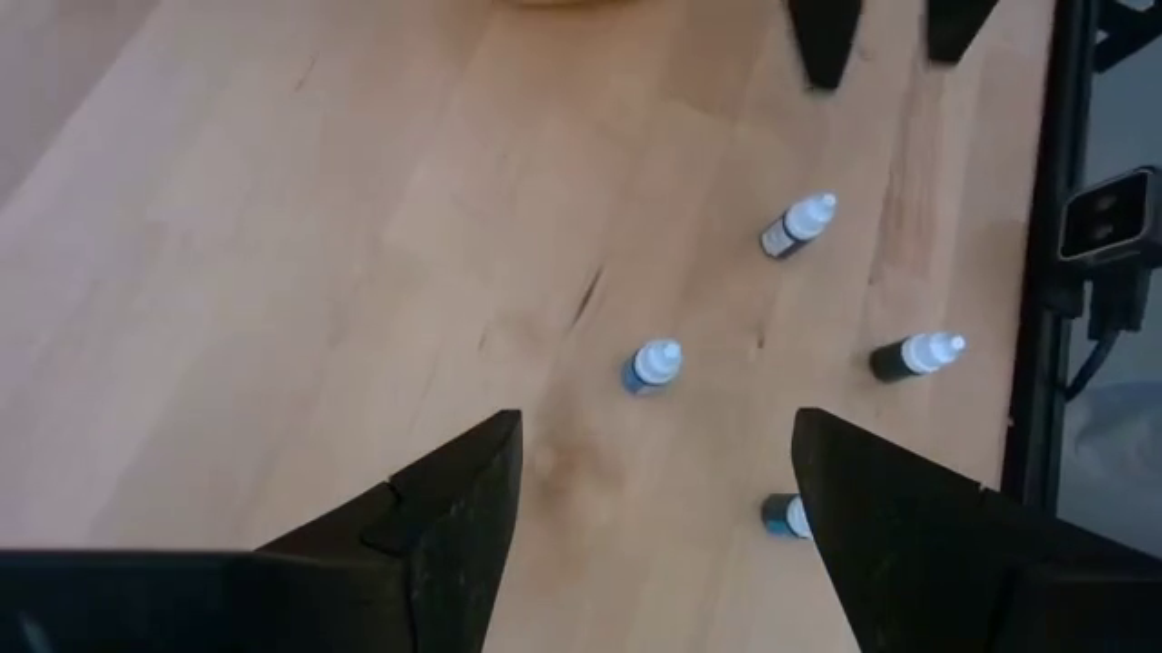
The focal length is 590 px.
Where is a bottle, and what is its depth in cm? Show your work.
Position in the image: (805, 220)
Edges: (764, 250), (836, 198)
Size in pixels = sqrt((836 - 764)^2 + (250 - 198)^2) = 89 px
Physical size ≈ 4.4 cm
Depth = focal length * physical size / size in pixels = 590 * 4.4 / 89 = 29.2 cm
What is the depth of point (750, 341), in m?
0.29
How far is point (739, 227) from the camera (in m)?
0.30
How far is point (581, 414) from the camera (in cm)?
26.4
